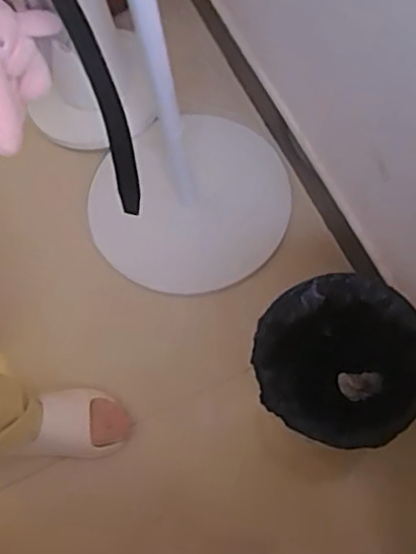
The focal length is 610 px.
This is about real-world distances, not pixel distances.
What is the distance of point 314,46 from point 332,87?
0.07 metres

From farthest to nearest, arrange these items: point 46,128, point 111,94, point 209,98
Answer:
point 209,98
point 46,128
point 111,94

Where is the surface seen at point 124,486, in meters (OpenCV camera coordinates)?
(-0.270, 0.677, 1.933)

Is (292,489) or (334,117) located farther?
(292,489)

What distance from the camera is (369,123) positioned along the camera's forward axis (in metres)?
1.03

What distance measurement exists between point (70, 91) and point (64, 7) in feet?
2.53

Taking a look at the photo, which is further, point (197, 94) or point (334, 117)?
point (197, 94)

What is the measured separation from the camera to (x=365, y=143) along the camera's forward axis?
104.9cm

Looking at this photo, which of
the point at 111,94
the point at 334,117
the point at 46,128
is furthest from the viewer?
the point at 46,128

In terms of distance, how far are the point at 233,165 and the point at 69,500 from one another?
124.8 centimetres

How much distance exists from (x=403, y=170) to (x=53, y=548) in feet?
4.85

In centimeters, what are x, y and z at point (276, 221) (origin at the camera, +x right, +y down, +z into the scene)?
(12.8, -10.0, 114.0)

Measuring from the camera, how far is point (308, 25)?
100.1cm

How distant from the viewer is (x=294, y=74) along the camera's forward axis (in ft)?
3.53

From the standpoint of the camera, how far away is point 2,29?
62.6 centimetres

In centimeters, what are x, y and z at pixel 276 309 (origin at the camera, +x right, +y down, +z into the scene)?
(9.4, 4.6, 83.4)

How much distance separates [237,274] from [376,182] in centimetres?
29.9

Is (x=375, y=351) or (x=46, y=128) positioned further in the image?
(x=46, y=128)

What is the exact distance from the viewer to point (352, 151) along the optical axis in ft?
3.51

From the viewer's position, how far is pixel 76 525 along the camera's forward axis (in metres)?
1.85

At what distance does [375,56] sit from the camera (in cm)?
95.8

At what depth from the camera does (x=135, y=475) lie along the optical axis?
6.446ft

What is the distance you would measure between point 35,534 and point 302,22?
159.8 centimetres
